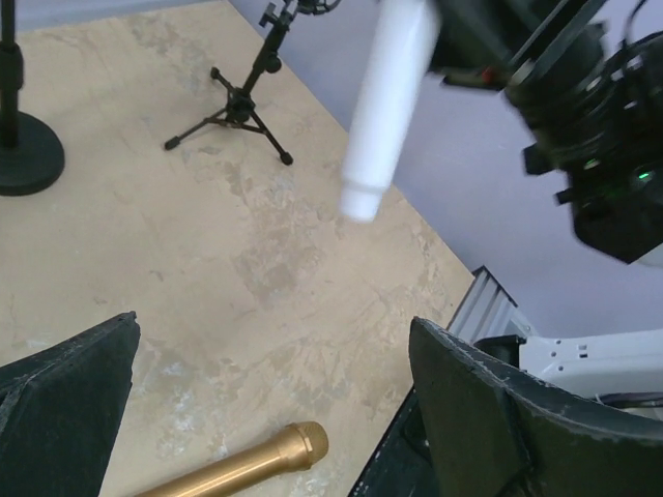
Q: How much farther from the camera is the surface at (618,216) than the surface at (644,424)? (in inches) Digits only.
A: 9.8
Q: In three-dimensional space, how far apart are the surface at (644,424) and the surface at (406,91)? (in inches) Digits only.
A: 7.9
Q: Tell me how far into the scene the surface at (582,432) sits, measured from the camera. (in inches) Digits only.
A: 2.6
Q: Could you tell me how far apart the surface at (618,216) and the surface at (618,155) really are? (in inches) Digits only.
A: 1.6
Q: Of the surface at (91,91) and the surface at (406,91), which one is farther from the camera?
A: surface at (91,91)
Q: Camera distance of the surface at (339,461)? (in inches) Digits only.
A: 20.4
Q: i need the depth for the surface at (618,155)
(in inches) Digits only.
A: 12.1
Q: Please give distance of the surface at (582,432) from the surface at (339,461). (in inches) Digits only.
A: 19.9
